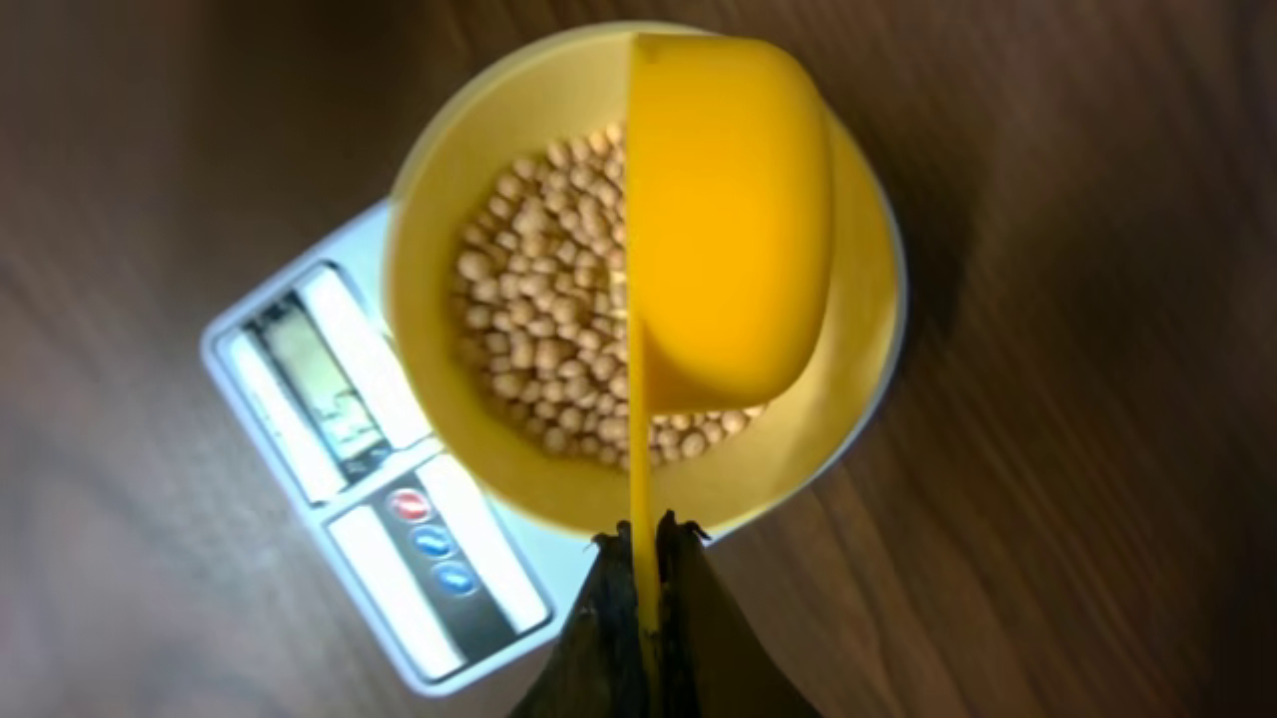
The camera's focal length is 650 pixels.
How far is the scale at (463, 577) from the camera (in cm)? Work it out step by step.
True size: about 15.2 cm
Edges: (285, 266), (519, 654)
Apparent size = sqrt((519 - 285)^2 + (654 - 266)^2) = 453 px
Distance = focal length * true size / apparent size = 650 * 15.2 / 453 = 21.8 cm
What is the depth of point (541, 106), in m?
0.160
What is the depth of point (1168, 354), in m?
0.226
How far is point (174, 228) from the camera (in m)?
0.236
